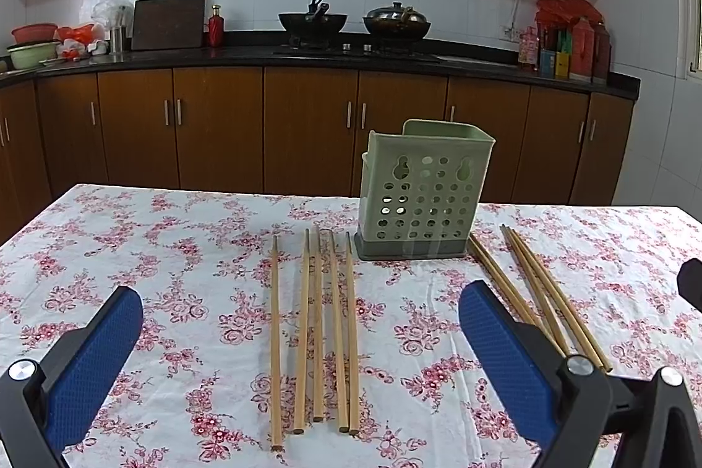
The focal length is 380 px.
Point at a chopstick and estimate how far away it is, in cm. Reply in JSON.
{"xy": [276, 327], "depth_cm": 30.2}
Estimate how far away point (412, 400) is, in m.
0.231
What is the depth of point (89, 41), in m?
1.866
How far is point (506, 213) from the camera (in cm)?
51.8
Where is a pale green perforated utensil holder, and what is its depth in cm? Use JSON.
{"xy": [424, 174], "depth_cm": 36.9}
